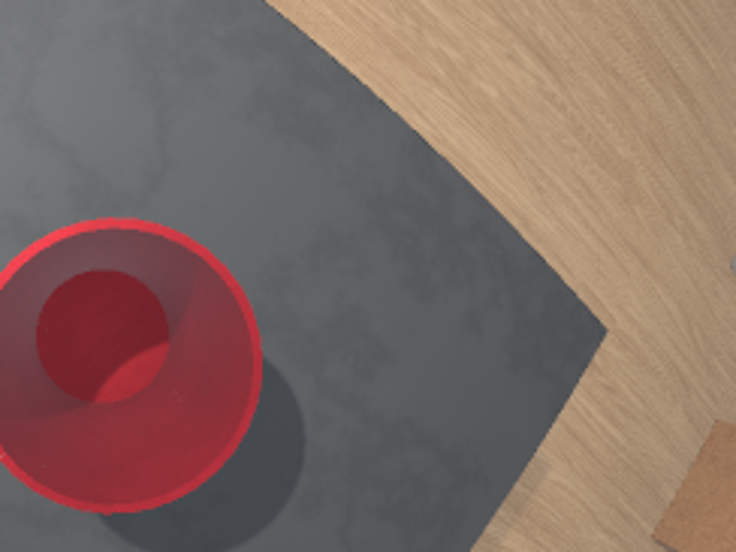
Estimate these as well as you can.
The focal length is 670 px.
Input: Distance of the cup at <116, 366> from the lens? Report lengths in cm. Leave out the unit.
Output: 26.5
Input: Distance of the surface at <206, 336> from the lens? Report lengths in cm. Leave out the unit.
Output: 23.5
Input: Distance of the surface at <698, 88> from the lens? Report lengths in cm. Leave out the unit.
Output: 144.4
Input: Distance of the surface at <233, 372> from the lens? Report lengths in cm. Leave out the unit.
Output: 21.5
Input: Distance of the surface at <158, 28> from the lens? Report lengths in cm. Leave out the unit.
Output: 27.2
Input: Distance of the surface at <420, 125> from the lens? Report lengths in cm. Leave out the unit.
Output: 112.6
